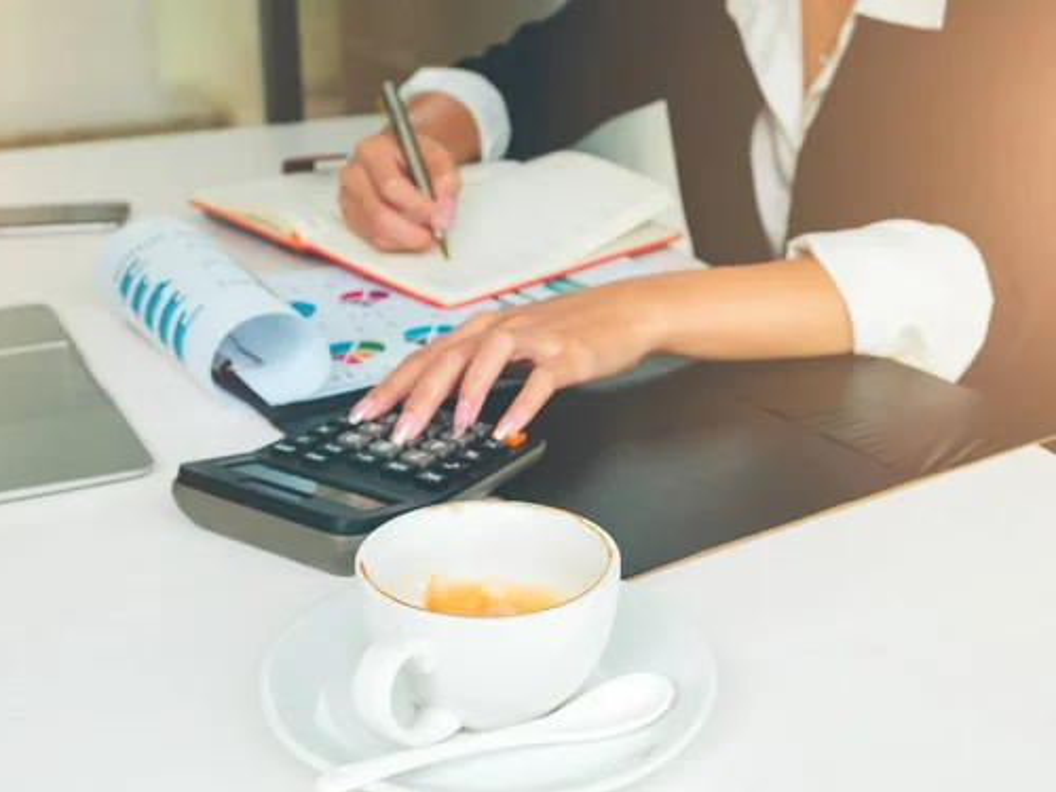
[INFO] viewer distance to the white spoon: 27.1 inches.
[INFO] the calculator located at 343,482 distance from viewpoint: 33.7 inches.
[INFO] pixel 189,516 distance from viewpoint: 34.4 inches.
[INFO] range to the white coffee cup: 26.7 inches.
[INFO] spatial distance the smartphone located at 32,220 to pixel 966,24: 23.3 inches.
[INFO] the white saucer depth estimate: 26.8 inches.
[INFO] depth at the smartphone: 53.3 inches.
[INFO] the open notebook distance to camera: 48.4 inches.
